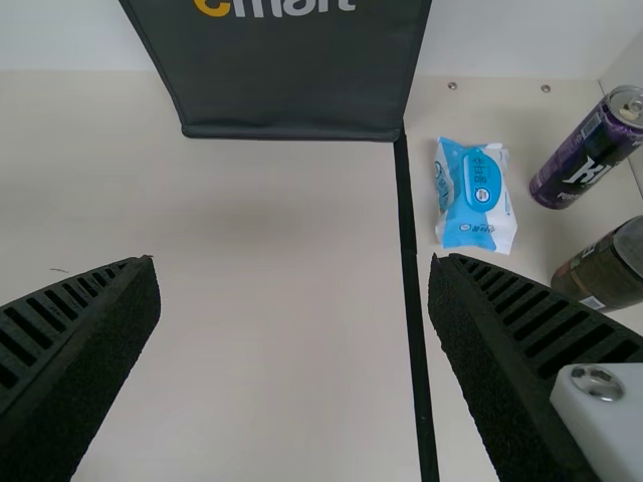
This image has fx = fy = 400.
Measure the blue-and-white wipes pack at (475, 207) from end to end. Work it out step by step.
Actual span ≈ 12.0 cm
Endpoints: (475, 146), (476, 245)
Span in the image = sqrt((476 - 475)^2 + (245 - 146)^2) = 99 px
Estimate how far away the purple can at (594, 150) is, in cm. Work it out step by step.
Actual span ≈ 5.5 cm
Endpoints: (574, 130), (612, 167)
Span in the image = sqrt((612 - 574)^2 + (167 - 130)^2) = 53 px
Depth = focal length * actual span / span in the image = 400 * 5.5 / 53 = 41.5 cm
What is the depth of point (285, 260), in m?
0.468
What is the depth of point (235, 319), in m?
0.437
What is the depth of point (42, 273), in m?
0.458
